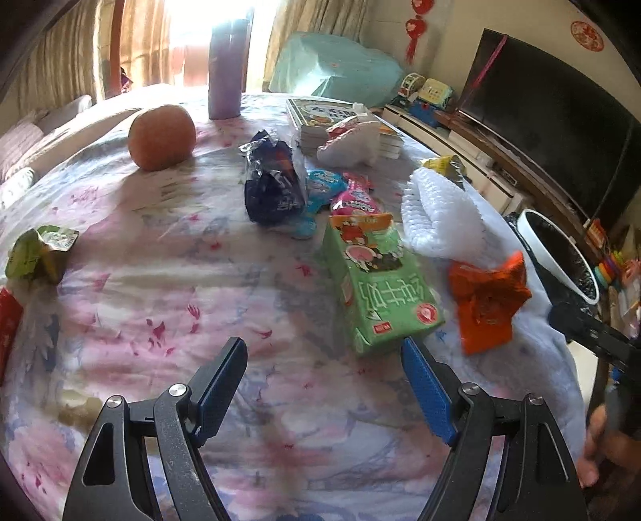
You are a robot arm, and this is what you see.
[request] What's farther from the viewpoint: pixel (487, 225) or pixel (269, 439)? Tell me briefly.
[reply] Comparing pixel (487, 225) with pixel (269, 439), the object at greater depth is pixel (487, 225).
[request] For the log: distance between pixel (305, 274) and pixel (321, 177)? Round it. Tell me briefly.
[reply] The Euclidean distance from pixel (305, 274) to pixel (321, 177) measures 10 centimetres.
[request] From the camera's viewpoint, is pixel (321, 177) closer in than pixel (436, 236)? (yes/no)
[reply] no
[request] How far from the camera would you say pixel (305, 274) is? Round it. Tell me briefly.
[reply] From the lens, pixel (305, 274) is about 17 centimetres away.
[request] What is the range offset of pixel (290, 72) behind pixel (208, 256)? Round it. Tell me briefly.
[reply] The depth gap between pixel (208, 256) and the farther pixel (290, 72) is 137 centimetres.
